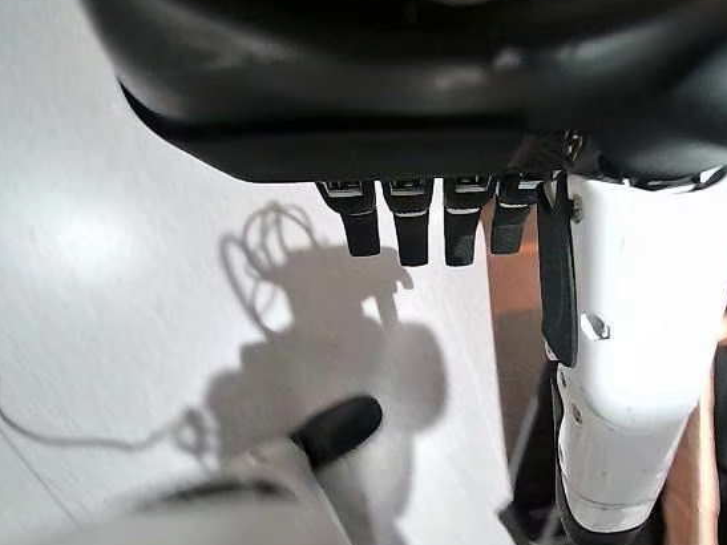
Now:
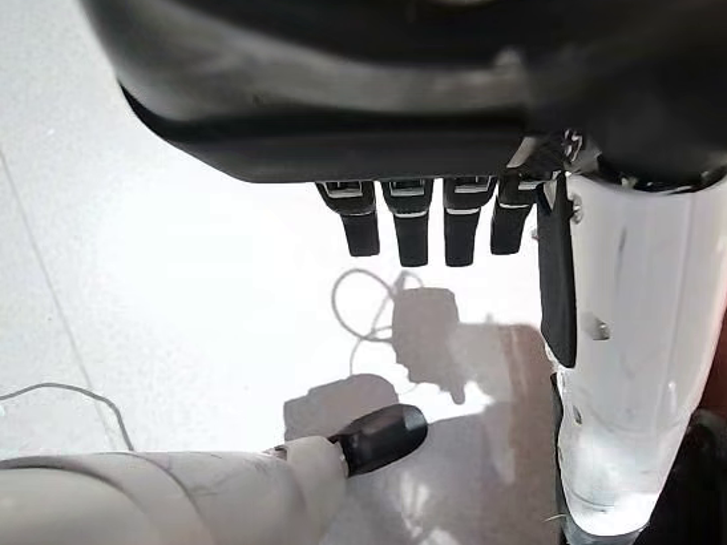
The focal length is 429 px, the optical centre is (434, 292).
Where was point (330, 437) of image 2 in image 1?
[291, 436]
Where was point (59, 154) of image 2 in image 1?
out of view
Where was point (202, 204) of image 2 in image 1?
[106, 211]
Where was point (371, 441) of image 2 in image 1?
[330, 436]
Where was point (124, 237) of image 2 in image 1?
[19, 258]
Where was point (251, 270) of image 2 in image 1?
[176, 278]
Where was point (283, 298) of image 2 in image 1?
[217, 303]
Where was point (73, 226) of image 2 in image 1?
out of view
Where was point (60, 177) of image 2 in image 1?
out of view
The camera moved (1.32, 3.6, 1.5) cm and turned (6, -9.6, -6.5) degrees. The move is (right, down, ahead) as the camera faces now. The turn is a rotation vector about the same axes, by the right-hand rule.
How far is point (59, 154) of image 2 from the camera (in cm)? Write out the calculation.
In image 1: out of view, so can't triangulate
Depth ≈ 54.0 cm
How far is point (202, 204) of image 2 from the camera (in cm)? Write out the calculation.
In image 1: (106, 211)
Lens distortion: small
With the camera's turn undone = (106, 211) rotated by (-6, 9.6, 6.5) degrees = (219, 234)
Parallax in y = 234 − 204 = 30 px
Pixels from centre = 234 − 292 = -58 px
Depth = (focal length × move down − pixels from centre × move ahead) / parallax = (429 × 3.6 − (-58) × 1.5) / 30 = (1544.4 − (-87)) / 30 = 1631.4 / 30 = 54.4 cm
